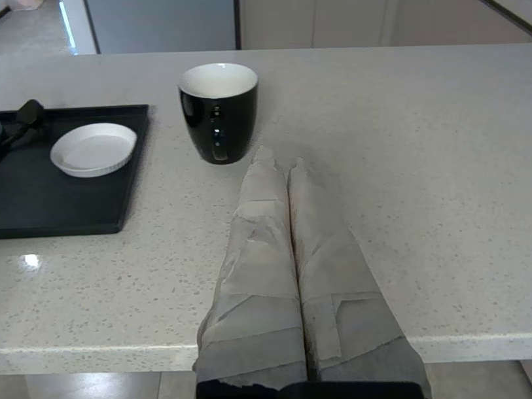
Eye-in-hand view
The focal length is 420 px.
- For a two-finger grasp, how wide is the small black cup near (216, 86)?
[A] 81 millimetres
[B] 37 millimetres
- [A]
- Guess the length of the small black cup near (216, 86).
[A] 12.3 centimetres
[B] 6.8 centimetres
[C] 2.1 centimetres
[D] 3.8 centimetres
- [A]
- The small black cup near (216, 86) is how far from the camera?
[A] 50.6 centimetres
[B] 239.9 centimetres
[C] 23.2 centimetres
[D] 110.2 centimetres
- [A]
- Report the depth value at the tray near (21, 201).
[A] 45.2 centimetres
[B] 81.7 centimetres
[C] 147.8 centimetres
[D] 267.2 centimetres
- [A]
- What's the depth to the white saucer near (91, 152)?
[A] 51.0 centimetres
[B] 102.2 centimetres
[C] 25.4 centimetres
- [A]
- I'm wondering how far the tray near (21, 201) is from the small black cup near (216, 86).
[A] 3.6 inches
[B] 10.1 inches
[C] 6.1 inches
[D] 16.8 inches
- [B]
